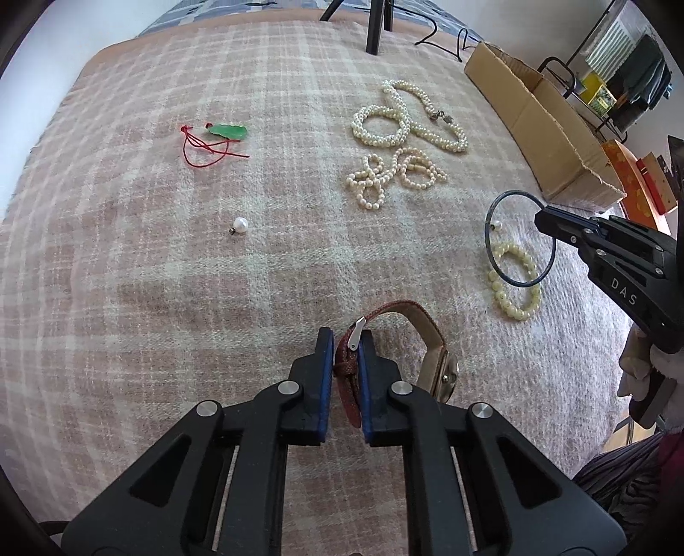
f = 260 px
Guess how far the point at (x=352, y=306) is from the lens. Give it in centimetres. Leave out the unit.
14.1
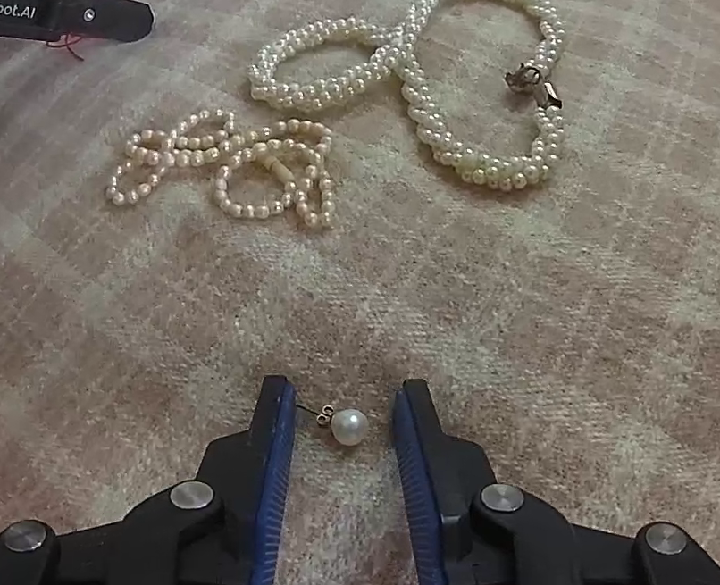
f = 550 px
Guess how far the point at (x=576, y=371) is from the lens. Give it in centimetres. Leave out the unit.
12.3
